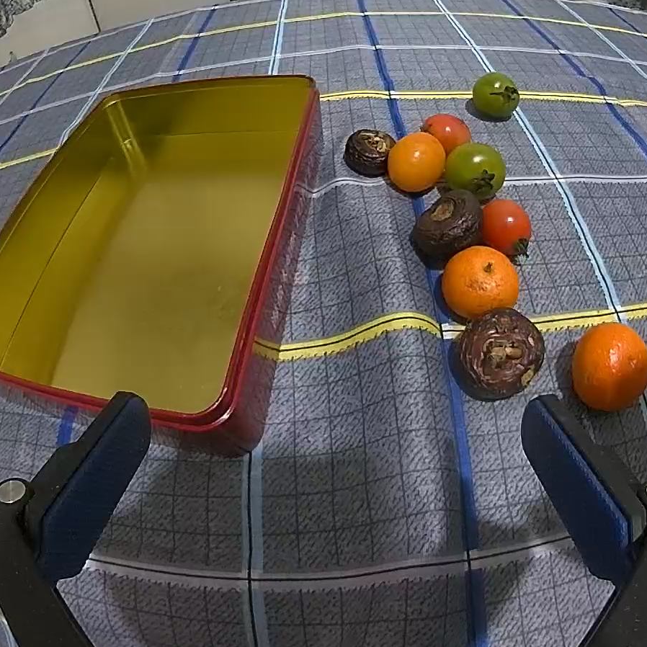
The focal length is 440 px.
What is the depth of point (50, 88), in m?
0.459
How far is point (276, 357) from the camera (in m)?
0.208
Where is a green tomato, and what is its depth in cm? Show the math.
Pixel: (475, 167)
Edges: (447, 157), (504, 180)
Span in the image = sqrt((504 - 447)^2 + (180 - 157)^2) = 61 px
Actual span: about 3.7 cm
Depth = focal length * actual span / span in the image = 440 * 3.7 / 61 = 26.7 cm
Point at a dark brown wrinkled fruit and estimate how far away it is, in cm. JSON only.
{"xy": [367, 148], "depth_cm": 27.8}
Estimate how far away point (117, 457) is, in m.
0.084
